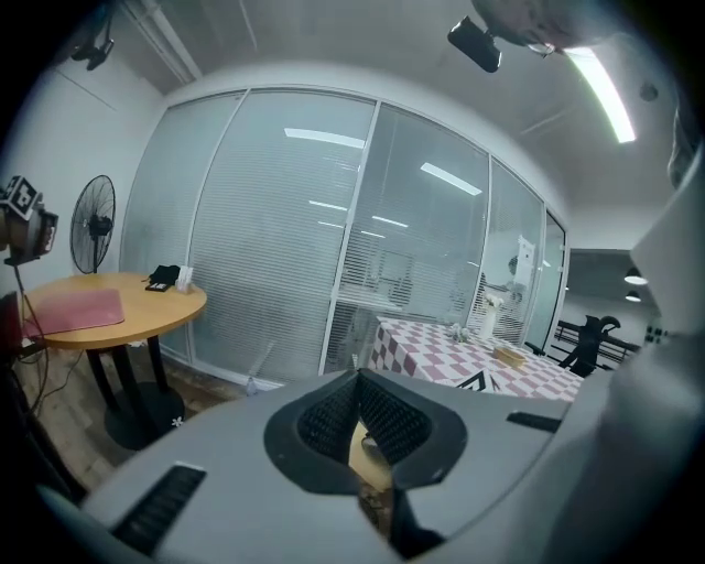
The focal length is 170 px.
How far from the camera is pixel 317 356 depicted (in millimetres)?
1077

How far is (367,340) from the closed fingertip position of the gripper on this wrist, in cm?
105.5

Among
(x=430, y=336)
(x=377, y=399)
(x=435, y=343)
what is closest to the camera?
(x=377, y=399)

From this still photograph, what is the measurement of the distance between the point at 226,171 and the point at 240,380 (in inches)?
59.71

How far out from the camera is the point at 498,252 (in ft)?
3.83

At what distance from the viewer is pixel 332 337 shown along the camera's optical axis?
1072 mm

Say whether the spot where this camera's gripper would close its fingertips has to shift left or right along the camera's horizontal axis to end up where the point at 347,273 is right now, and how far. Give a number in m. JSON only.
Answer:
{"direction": "left", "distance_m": 0.051}

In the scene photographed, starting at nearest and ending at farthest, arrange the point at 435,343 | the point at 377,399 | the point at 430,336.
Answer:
the point at 377,399, the point at 435,343, the point at 430,336

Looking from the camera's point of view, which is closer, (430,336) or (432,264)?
(430,336)

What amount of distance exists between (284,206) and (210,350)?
46.50 inches

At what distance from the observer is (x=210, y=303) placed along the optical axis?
3.080ft

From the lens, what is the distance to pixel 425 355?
60.8 centimetres

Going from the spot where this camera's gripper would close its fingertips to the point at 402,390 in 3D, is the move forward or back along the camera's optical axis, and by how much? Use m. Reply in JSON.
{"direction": "back", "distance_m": 0.033}

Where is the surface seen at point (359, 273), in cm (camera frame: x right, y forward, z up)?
(3.2, 104.3, 6.4)

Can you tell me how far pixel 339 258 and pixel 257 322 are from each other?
0.69m

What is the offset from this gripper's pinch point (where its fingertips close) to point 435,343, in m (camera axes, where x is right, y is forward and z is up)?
(0.394, 0.643, -0.242)

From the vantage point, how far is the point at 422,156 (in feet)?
3.27

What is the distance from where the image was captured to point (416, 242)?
1.06 m

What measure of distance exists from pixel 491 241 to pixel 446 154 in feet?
2.62

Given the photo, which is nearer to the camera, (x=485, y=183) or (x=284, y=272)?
(x=284, y=272)

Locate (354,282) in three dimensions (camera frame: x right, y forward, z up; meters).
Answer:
(-0.002, 1.045, 0.008)

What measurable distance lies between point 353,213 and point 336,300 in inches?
21.91

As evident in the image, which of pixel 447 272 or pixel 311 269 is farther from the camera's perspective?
pixel 447 272

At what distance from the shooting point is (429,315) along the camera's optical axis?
113.9cm

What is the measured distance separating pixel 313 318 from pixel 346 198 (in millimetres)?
793

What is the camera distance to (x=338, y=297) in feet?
3.43

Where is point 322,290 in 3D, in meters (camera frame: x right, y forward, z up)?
(-0.202, 1.026, -0.041)
